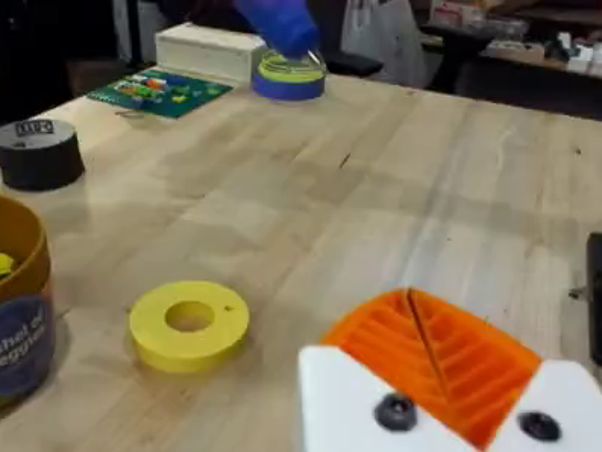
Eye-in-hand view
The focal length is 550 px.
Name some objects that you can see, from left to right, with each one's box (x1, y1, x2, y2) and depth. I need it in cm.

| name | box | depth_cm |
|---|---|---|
| green card | [88, 70, 232, 118] | 83.8 |
| yellow ring | [129, 281, 249, 373] | 42.2 |
| blue tape roll | [252, 70, 326, 102] | 86.0 |
| yellow ring | [258, 52, 325, 83] | 89.3 |

